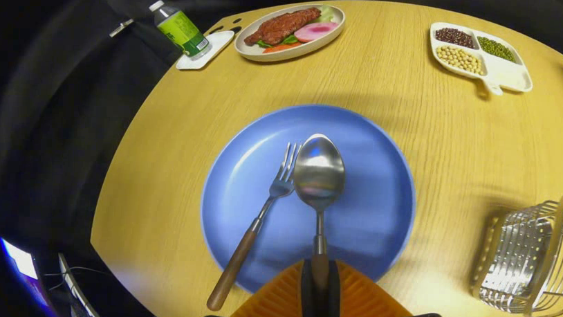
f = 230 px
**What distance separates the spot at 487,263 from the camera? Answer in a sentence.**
Seen from the camera, the spot at 487,263 lies at a depth of 10.2 cm.

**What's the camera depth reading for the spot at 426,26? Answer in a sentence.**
The depth at the spot at 426,26 is 26.6 cm.

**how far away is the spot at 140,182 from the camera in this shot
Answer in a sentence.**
Judging by eye, the spot at 140,182 is 32.7 cm from the camera.

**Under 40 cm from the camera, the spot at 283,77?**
yes

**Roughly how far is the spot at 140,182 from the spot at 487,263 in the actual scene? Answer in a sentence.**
The 3D distance between the spot at 140,182 and the spot at 487,263 comes to 45.9 cm.

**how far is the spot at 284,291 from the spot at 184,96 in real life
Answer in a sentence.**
The Euclidean distance from the spot at 184,96 to the spot at 284,291 measures 39.5 cm.

